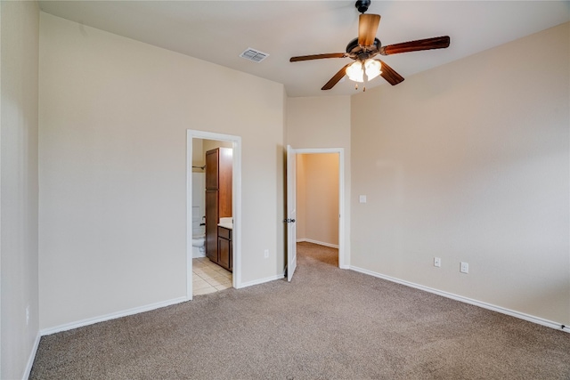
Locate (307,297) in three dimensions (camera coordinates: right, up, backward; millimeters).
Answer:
(280, -1330, -3287)

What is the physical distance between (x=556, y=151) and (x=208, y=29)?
3593mm

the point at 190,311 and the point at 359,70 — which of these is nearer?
the point at 359,70

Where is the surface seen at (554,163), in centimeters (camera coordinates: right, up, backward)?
(262, 26, -260)

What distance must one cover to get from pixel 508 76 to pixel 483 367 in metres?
2.85

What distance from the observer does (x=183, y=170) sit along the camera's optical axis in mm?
3102

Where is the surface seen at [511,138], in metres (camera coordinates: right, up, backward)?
(2.42, 0.55, -2.85)

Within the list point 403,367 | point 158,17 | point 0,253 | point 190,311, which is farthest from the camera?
point 190,311

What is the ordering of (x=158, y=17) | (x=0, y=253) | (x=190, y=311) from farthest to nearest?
(x=190, y=311)
(x=158, y=17)
(x=0, y=253)

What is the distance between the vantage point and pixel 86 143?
256 centimetres

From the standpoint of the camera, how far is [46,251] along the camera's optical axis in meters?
2.38

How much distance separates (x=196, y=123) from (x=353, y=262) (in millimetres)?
3242

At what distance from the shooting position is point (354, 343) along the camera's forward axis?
231 centimetres

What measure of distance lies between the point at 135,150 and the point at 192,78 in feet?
3.61

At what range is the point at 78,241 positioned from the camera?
2.52 metres

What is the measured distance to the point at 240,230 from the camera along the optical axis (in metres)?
3.62

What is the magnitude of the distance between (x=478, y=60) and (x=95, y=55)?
4.11 meters

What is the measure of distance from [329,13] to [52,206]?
3018 millimetres

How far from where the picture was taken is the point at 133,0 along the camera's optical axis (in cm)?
221

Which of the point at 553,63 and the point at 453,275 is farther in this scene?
the point at 453,275

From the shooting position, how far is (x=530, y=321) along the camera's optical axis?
271cm

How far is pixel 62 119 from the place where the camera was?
8.04ft

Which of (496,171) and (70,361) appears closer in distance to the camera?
(70,361)
